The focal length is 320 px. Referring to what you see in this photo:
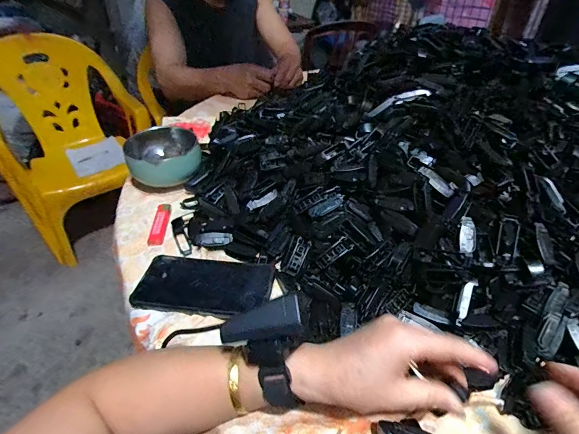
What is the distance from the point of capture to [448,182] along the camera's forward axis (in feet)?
1.328

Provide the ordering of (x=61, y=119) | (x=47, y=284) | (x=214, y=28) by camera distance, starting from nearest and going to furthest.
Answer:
(x=214, y=28) < (x=47, y=284) < (x=61, y=119)

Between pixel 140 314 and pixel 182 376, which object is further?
pixel 140 314

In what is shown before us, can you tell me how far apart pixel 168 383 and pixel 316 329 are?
0.148 metres

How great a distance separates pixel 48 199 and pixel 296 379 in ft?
4.443

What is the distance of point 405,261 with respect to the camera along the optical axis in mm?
378

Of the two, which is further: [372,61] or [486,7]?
[486,7]

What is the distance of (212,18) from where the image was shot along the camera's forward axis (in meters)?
1.075

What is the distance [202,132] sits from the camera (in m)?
0.654

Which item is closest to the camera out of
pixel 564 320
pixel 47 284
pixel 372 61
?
pixel 564 320

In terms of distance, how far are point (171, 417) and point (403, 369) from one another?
0.191 m

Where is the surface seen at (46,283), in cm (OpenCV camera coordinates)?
(-98.4, 27.0, 131.6)

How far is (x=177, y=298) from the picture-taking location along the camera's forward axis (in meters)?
0.382

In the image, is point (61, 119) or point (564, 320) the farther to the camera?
point (61, 119)

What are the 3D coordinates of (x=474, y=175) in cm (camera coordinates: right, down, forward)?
(23.0, -5.1, 40.3)

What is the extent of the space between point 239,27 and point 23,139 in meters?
1.352

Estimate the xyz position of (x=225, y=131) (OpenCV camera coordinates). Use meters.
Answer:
(-0.111, -0.149, 0.567)

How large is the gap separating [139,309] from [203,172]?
0.831ft

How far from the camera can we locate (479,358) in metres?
0.244

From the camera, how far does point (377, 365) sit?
0.241 meters

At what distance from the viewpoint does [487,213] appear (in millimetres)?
388

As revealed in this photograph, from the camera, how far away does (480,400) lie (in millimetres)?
317

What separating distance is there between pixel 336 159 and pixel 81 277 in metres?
1.362
